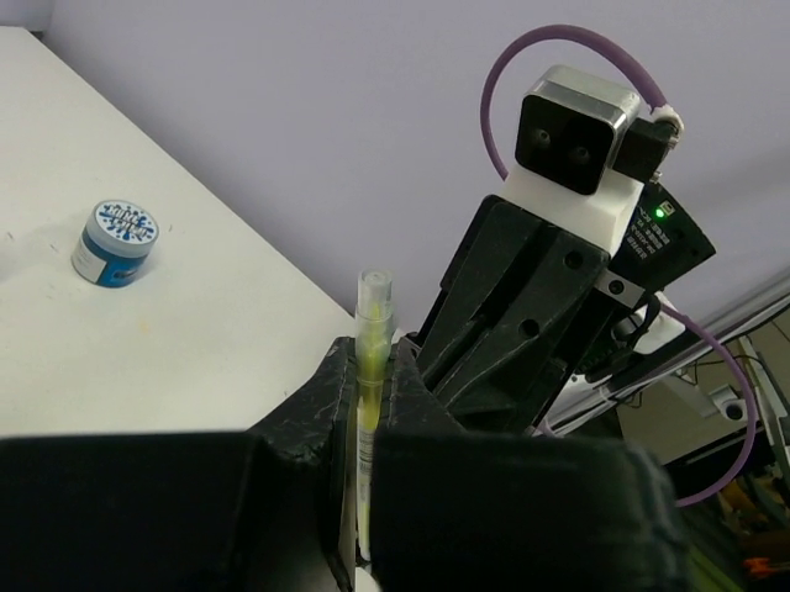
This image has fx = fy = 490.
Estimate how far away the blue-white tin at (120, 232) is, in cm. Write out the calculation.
Real size ≈ 9.1 cm
Edges: (95, 283), (134, 205)
Size in the image = √((134 - 95)² + (283 - 205)²) = 87 px
Depth = focal length · real size / size in the image = 490 · 9.1 / 87 = 51.3 cm
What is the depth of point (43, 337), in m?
0.436
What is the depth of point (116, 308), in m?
0.505
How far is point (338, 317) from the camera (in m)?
0.750
